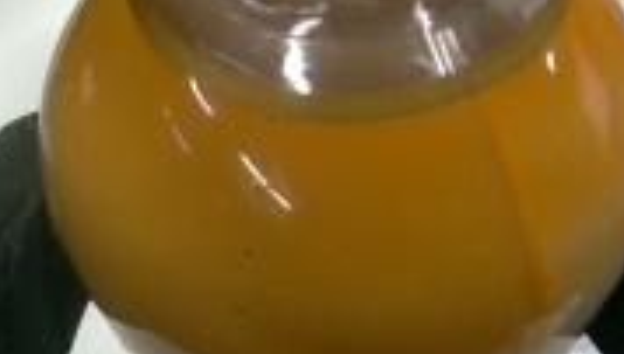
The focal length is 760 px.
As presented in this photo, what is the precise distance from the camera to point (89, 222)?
2.74 inches

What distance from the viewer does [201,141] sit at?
6.2 centimetres

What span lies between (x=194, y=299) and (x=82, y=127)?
19mm

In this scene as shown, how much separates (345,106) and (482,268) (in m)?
0.017

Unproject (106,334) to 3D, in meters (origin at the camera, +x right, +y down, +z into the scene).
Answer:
(-0.077, 0.059, 0.288)

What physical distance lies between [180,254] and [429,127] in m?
0.023

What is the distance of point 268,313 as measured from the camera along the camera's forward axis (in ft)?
0.204

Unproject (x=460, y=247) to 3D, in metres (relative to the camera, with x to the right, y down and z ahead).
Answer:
(0.012, 0.005, 0.061)

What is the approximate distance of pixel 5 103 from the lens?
0.351 m

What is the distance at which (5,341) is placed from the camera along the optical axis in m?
0.071

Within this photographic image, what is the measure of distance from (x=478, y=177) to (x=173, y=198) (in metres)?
0.025

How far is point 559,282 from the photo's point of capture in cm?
6.6

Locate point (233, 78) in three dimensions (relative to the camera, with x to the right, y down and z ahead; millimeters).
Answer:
(-7, -8, 62)

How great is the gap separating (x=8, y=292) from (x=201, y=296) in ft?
0.067

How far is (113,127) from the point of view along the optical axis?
0.218 ft

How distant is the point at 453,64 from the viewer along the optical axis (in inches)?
2.42

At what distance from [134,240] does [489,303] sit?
3.0 cm

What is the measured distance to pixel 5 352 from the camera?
7.2cm
